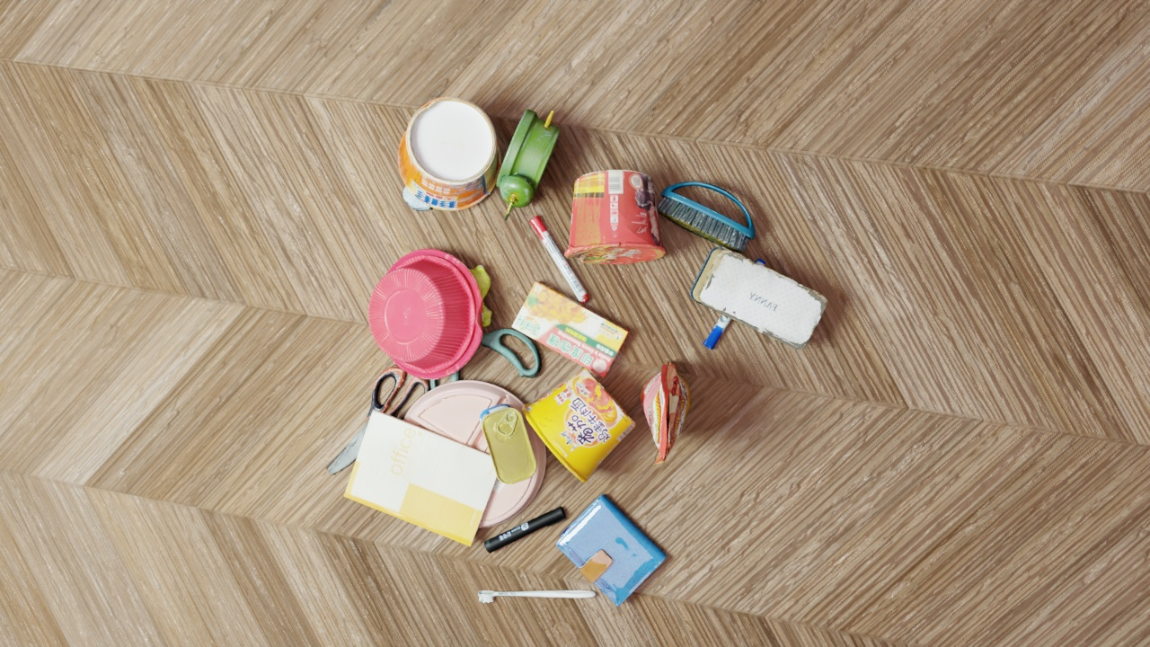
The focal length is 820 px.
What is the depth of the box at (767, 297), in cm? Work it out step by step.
Opposite edges: (697, 274), (816, 328)
True span across the view ≈ 17.9 cm
Span in the image = √((816 - 697)² + (328 - 274)²) = 131 px
Distance = focal length × true span / span in the image = 820 × 17.9 / 131 = 112.0 cm
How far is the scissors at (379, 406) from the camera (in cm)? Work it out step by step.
Opposite edges: (329, 474), (430, 379)
True span across the view ≈ 21.3 cm
Span in the image = √((430 - 329)² + (474 - 379)²) = 139 px
Distance = focal length × true span / span in the image = 820 × 21.3 / 139 = 125.7 cm
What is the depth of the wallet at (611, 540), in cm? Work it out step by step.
Opposite edges: (577, 517), (643, 582)
True span across the view ≈ 13.5 cm
Span in the image = √((643 - 577)² + (582 - 517)²) = 93 px
Distance = focal length × true span / span in the image = 820 × 13.5 / 93 = 119.0 cm
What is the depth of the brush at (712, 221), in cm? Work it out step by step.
Opposite edges: (662, 190), (755, 234)
True span across the view ≈ 14.3 cm
Span in the image = √((755 - 662)² + (234 - 190)²) = 103 px
Distance = focal length × true span / span in the image = 820 × 14.3 / 103 = 113.8 cm
